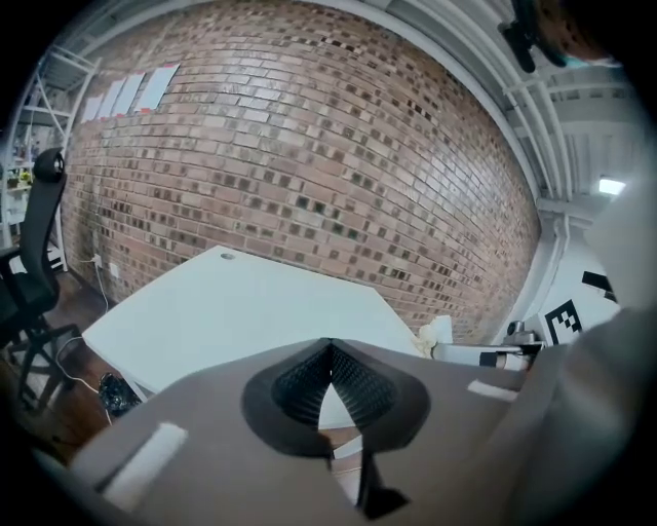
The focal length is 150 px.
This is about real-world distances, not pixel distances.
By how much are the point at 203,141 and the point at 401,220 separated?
1004 millimetres

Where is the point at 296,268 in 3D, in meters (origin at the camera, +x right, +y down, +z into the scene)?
(-0.138, 0.033, 0.693)

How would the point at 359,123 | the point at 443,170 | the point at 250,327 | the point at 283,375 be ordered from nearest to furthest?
the point at 283,375
the point at 250,327
the point at 359,123
the point at 443,170

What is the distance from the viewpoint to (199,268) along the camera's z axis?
0.401 metres

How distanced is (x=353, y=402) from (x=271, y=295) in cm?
40.3

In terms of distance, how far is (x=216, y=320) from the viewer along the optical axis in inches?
10.61

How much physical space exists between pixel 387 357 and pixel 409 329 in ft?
1.752

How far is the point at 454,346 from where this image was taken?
13.6 cm

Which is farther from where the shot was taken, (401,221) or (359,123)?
(401,221)

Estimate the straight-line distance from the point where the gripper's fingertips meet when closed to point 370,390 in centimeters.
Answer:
5.1

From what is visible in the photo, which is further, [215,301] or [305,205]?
[305,205]

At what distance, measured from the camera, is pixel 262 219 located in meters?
0.621

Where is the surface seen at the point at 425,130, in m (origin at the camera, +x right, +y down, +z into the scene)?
(0.528, -0.697, 0.592)

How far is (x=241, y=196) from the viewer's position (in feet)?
1.888

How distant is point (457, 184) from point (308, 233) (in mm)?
943

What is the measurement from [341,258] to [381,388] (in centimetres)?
68.8

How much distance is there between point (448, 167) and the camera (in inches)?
26.56

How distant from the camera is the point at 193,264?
0.404m

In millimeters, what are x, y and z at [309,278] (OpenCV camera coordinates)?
(-71, 73, 637)

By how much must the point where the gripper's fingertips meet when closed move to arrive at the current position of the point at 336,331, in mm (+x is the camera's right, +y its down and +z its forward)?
(17, 130, 273)

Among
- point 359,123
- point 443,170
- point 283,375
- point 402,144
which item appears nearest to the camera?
point 283,375

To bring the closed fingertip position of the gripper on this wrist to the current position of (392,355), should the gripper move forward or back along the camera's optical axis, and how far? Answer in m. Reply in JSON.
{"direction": "back", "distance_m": 0.033}

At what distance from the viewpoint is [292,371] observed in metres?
0.062

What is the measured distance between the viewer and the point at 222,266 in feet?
1.528

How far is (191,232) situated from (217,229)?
140 mm

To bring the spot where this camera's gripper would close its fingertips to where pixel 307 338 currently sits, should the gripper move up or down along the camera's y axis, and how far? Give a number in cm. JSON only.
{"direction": "down", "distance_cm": 12.2}

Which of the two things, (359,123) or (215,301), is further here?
(359,123)
